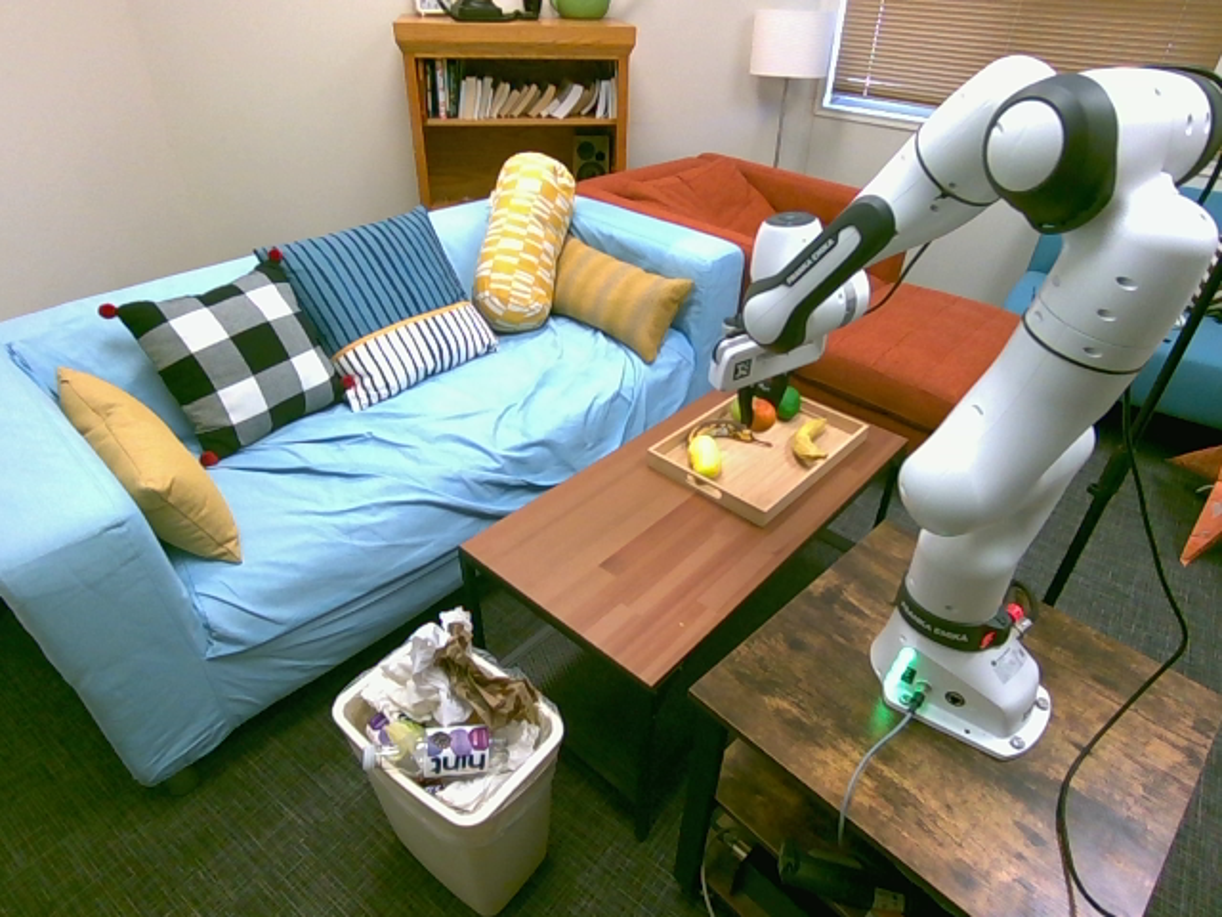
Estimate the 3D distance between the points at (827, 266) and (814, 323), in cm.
10.3
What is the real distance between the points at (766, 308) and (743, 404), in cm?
27.9
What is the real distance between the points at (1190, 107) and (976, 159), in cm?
16.2
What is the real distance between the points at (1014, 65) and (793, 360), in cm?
53.5
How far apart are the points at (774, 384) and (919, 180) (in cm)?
46.3
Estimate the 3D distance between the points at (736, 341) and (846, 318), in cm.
17.0
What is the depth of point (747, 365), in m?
1.12
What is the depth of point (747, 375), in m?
1.13
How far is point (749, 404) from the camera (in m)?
1.18
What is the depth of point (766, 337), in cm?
94.3
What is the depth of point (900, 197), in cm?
78.0
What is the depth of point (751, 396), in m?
1.17
